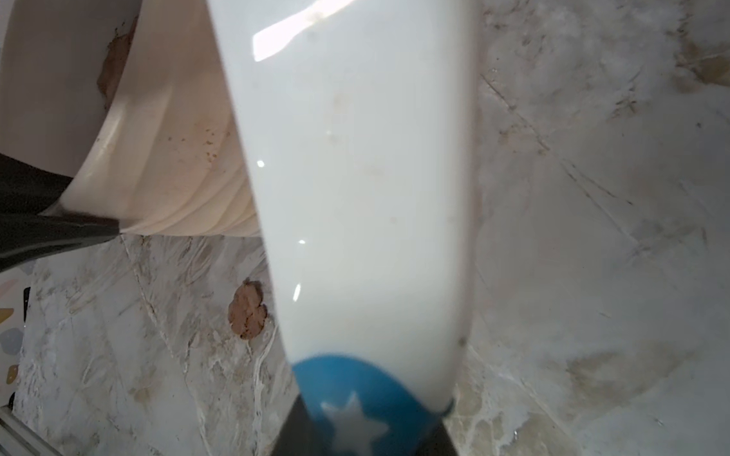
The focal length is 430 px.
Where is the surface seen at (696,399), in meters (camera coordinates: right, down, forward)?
(0.141, 0.066, 0.195)

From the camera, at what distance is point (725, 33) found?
187mm

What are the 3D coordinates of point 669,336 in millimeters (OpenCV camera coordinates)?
(136, 44, 200)

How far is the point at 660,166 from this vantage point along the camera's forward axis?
202 mm

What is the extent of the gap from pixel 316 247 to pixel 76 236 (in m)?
0.167

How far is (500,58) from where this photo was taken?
0.250 meters

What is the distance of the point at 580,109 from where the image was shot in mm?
223

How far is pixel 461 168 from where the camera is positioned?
0.056m

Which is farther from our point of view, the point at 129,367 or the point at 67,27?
the point at 129,367

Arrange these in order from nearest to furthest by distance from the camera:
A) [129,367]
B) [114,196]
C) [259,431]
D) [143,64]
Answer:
[143,64] < [114,196] < [259,431] < [129,367]

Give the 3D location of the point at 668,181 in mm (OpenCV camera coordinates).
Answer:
(141, -21, 200)

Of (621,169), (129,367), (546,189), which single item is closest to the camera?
(621,169)

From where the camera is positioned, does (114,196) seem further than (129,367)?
No

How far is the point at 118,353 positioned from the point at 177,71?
1.401 feet

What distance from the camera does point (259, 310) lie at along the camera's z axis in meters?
0.362

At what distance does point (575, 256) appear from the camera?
0.224 meters

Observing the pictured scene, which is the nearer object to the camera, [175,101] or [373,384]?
[373,384]

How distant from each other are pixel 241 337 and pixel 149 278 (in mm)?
167

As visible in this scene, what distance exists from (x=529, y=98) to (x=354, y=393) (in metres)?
0.215

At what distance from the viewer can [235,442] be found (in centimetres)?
37.2

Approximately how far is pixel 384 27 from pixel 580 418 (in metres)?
0.227

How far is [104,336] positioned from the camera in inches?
20.58

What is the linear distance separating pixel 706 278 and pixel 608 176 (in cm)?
5.7
